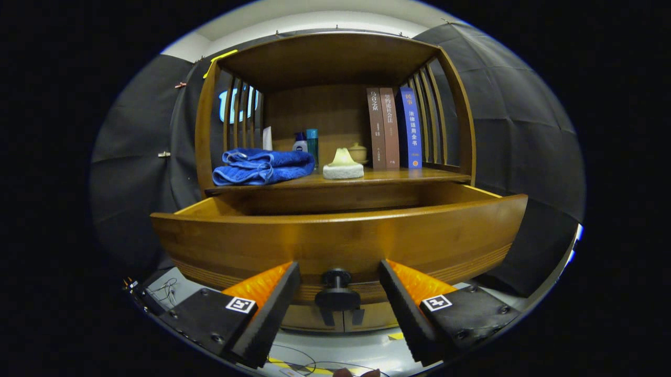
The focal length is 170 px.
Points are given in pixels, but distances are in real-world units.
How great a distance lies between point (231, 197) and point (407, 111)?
49.0 centimetres

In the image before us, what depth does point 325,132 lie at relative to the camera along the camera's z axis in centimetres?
57.6

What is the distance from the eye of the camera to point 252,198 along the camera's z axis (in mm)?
380

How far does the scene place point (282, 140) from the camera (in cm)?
58.2

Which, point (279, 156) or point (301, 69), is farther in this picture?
point (301, 69)

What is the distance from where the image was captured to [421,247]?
135 millimetres

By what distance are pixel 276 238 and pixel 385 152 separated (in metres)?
0.378

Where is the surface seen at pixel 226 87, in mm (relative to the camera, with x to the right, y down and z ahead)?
(-777, -857, 740)

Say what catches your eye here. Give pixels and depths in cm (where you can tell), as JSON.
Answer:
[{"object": "little jar", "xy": [358, 152], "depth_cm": 49.5}, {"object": "wooden drawer", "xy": [341, 238], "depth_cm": 13.1}, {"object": "white sponge-like block", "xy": [344, 170], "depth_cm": 28.6}, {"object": "top shelf", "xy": [325, 57]}, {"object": "folded blue towel", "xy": [262, 166]}]

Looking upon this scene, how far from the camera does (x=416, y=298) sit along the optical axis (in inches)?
2.96

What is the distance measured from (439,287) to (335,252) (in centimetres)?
8.7

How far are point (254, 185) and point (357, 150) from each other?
328 mm

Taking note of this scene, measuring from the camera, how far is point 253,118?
466mm

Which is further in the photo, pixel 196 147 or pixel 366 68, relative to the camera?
pixel 366 68

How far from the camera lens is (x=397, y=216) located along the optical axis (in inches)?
5.02

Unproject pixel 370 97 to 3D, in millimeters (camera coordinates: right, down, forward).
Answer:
(84, -300, 382)

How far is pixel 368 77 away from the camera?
0.461m
